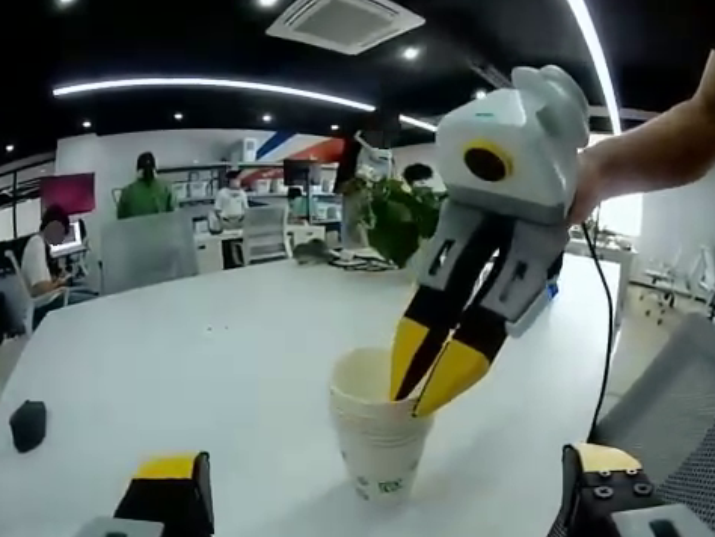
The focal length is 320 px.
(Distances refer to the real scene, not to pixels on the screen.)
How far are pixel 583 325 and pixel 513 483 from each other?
0.49 m

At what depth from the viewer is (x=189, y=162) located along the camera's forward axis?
469.6cm

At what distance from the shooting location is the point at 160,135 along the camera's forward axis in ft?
13.83

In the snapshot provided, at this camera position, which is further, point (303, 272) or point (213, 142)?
point (213, 142)

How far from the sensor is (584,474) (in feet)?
0.21

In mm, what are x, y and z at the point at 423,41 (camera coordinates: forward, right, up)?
(3033, 691, 2728)

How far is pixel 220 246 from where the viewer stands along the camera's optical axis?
282.0 centimetres

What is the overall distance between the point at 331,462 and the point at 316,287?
0.65 meters

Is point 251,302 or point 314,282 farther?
point 314,282

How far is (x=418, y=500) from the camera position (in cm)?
20.4

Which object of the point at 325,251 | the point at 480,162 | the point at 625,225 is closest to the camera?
the point at 480,162

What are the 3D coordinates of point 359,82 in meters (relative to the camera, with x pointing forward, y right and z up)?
(4.228, -0.024, 2.816)

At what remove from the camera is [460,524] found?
0.17 metres

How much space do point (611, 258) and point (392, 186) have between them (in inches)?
112.92

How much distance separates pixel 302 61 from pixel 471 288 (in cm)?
431.5

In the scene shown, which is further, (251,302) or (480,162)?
(251,302)

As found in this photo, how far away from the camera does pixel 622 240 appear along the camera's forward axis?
97.13 inches

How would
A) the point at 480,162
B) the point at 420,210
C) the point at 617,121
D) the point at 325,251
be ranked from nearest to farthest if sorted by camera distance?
the point at 480,162, the point at 420,210, the point at 325,251, the point at 617,121

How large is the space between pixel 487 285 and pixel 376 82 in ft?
16.25

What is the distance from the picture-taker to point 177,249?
3.990 ft

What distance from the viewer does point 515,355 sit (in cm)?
44.8

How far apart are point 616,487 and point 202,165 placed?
581.9 cm

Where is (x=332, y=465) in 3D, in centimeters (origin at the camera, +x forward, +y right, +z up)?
(25.0, -2.6, -17.7)
